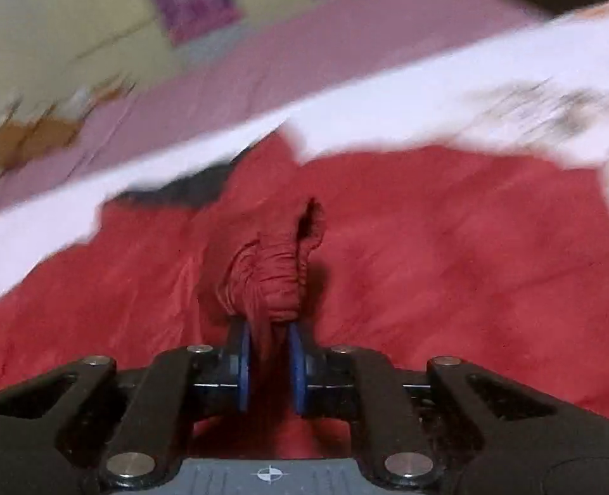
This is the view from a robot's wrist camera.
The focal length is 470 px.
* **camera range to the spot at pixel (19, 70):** 1.69m
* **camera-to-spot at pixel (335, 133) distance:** 0.40m
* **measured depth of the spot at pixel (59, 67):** 2.01m
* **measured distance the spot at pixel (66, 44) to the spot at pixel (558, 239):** 2.50m
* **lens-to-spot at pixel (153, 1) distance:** 1.98m
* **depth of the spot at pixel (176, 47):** 2.14m
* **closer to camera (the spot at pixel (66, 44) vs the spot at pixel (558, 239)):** The spot at pixel (558, 239)
